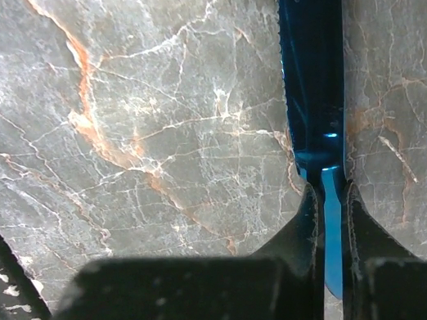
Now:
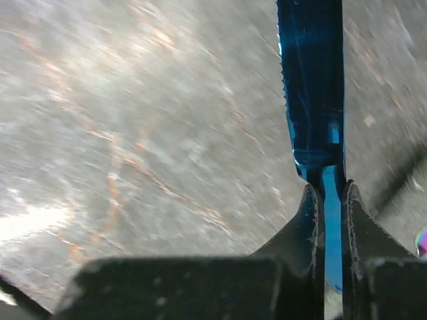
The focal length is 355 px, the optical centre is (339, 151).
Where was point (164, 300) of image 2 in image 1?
on the gripper
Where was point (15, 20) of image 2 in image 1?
[235, 233]
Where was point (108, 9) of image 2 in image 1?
hidden
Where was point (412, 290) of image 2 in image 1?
on the gripper
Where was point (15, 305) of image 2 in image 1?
out of view
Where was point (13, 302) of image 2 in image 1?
out of view
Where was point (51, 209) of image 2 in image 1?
out of view
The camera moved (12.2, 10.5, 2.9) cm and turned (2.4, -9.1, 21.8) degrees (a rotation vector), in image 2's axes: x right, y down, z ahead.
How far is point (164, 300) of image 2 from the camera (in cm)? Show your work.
Same point in image 1: it moves with the camera, so can't triangulate
Estimated depth ≈ 3.1 cm
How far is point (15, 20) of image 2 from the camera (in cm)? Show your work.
Same point in image 1: (235, 233)
Lens distortion: small
Corrected for the turn = (235, 233) rotated by (-2.4, 9.1, -21.8) degrees = (331, 268)
Parallax in x = 331 - 15 = 316 px
Pixels from centre = 331 - 339 = -8 px
Depth = (focal length × move right - pixels from centre × move ahead) / parallax = (355 × 12.2 - (-8) × 2.9) / 316 = (4331 - (-23.2)) / 316 = 4354.2 / 316 = 13.8 cm
